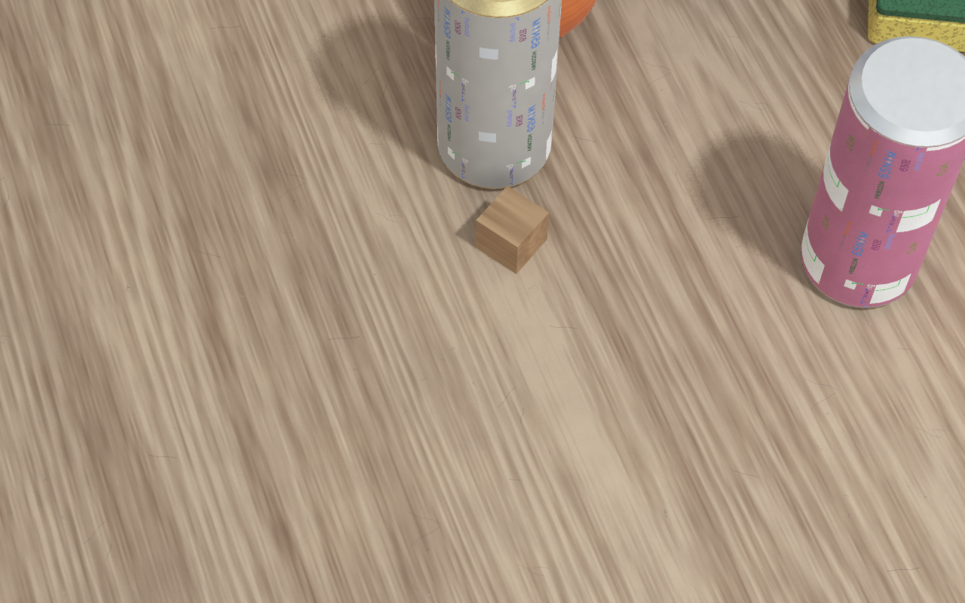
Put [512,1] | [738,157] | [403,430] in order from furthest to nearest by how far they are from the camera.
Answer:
[738,157] > [403,430] > [512,1]

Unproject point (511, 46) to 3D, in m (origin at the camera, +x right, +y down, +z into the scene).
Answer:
(0.012, -0.104, 0.778)

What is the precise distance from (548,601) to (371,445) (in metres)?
0.102

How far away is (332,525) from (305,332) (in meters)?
0.093

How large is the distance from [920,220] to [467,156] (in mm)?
202

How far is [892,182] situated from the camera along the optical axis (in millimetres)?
755

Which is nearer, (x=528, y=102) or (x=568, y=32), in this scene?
(x=528, y=102)

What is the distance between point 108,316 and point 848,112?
1.091ft

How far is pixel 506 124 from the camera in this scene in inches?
32.53

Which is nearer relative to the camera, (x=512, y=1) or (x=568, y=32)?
(x=512, y=1)

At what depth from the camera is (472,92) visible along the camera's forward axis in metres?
0.808

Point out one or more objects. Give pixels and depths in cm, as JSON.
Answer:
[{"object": "can", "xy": [886, 172], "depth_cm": 75.0}]

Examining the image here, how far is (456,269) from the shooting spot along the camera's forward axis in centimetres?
85.3

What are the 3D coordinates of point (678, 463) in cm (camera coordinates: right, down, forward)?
(8.3, 6.9, 80.7)

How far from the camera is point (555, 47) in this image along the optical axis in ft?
2.639

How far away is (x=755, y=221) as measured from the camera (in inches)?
34.13

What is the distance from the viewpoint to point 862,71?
0.744m

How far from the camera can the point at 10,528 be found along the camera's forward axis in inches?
31.08
